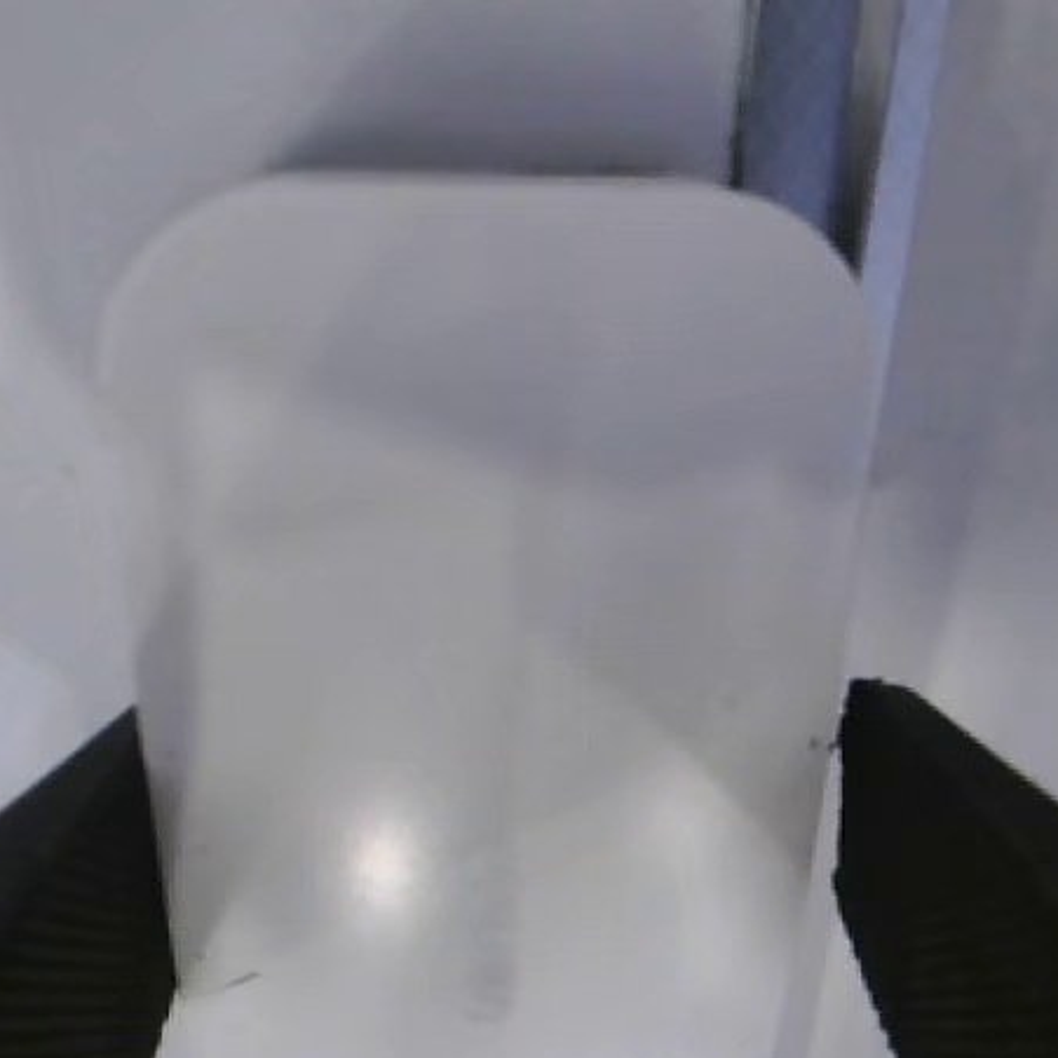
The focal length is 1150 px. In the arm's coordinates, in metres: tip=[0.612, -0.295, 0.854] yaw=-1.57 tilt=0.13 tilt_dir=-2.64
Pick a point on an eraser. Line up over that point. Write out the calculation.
Eraser: at (482, 519)
Going straight down, the gripper lands at: (520, 761)
Offset right in the picture ≈ -0.004 m
Offset up in the picture ≈ 0.035 m
Picture right, in the arm's axes = (cos(yaw), sin(yaw)) = (cos(-1.57), sin(-1.57)) = (0.001, -1.000)
Picture up, in the arm's axes = (-sin(yaw), cos(yaw)) = (1.000, 0.001)
Move = offset right · picture right + offset up · picture up = -0.004 · (0.001, -1.000) + 0.035 · (1.000, 0.001) = (0.035, 0.004) m
Goal = tip + move = (0.612, -0.295) + (0.035, 0.004) = (0.647, -0.291) m
Distance to move = √(0.035² + 0.004²) = 0.035 m
Already lined up (within 0.02 m)? 0.035 ≥ 0.02, so no
